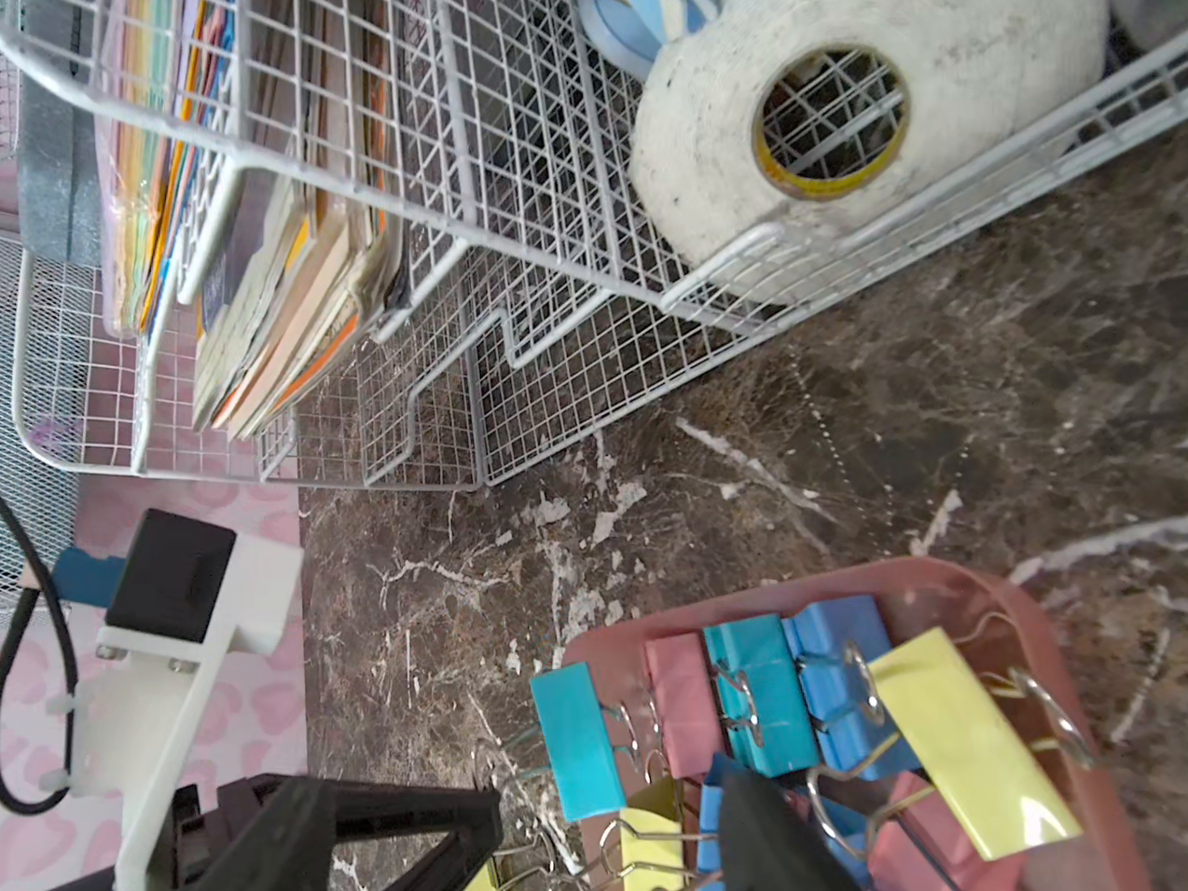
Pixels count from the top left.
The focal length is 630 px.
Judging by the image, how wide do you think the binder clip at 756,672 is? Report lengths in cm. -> About 3.0 centimetres
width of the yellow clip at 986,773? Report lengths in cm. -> About 2.4 centimetres
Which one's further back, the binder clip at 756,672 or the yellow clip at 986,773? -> The binder clip
